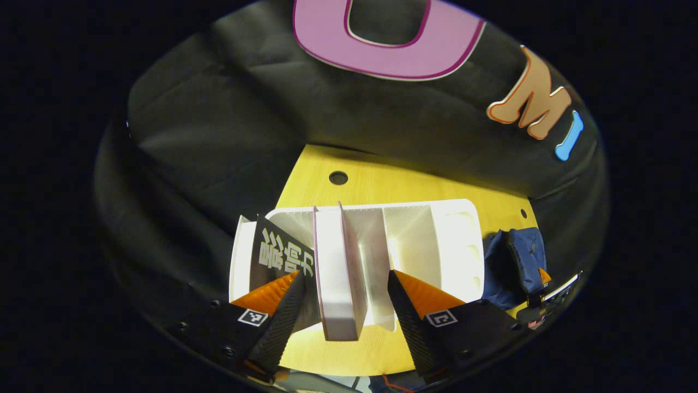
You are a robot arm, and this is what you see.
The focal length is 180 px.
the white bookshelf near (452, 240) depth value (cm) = 23.8
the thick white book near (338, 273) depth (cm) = 14.3
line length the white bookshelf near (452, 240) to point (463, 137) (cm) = 28.7
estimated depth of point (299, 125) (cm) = 42.3
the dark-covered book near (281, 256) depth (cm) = 18.5
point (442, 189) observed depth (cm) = 54.1
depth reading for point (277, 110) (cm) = 35.2
